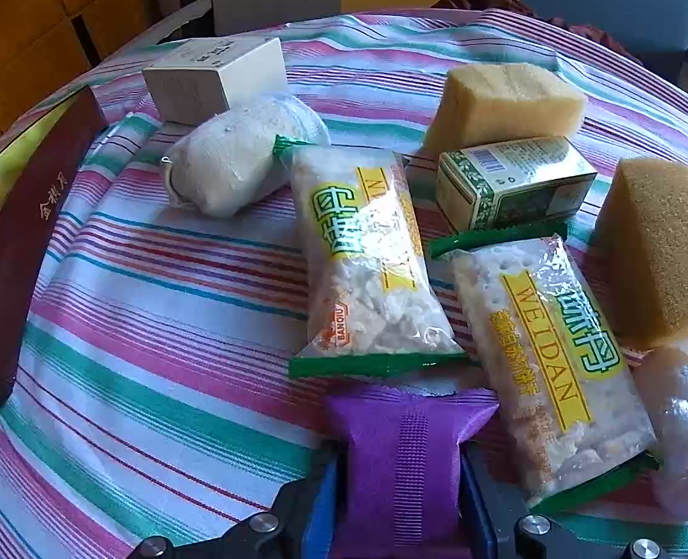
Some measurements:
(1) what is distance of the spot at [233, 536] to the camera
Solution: 6.8 cm
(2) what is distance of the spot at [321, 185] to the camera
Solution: 15.4 cm
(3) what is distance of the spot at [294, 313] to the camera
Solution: 16.8 cm
